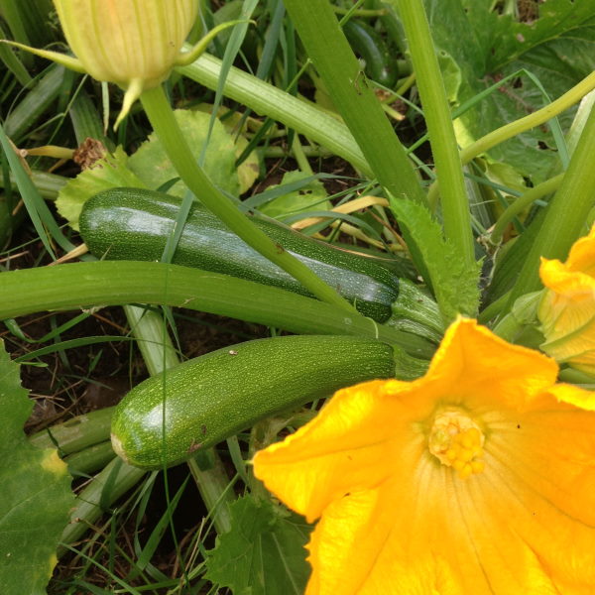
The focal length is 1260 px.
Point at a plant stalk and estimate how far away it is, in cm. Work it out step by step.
Location: (222, 201)
Endpoints: (141, 96), (349, 310)
Apparent span = sqrt((349 - 141)^2 + (310 - 96)^2) = 298 px
Physical span: about 14.0 cm
Depth = focal length * physical span / apparent span = 1260 * 14.0 / 298 = 59.2 cm
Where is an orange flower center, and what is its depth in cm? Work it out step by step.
Location: (457, 442)
Endpoints: (440, 413), (474, 473)
Apparent span = sqrt((474 - 440)^2 + (473 - 413)^2) = 69 px
Physical span: about 3.1 cm
Depth = focal length * physical span / apparent span = 1260 * 3.1 / 69 = 56.6 cm
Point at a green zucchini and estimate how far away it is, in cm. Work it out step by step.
Location: (228, 251)
Endpoints: (82, 212), (398, 290)
Apparent span = sqrt((398 - 82)^2 + (290 - 212)^2) = 325 px
Physical span: about 18.4 cm
Depth = focal length * physical span / apparent span = 1260 * 18.4 / 325 = 71.3 cm
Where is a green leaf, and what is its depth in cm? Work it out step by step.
Location: (440, 261)
Endpoints: (404, 199), (472, 315)
Apparent span = sqrt((472 - 404)^2 + (315 - 199)^2) = 134 px
Physical span: about 6.3 cm
Depth = focal length * physical span / apparent span = 1260 * 6.3 / 134 = 59.2 cm
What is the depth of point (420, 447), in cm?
57.2
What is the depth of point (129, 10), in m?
0.49
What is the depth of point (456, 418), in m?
0.57
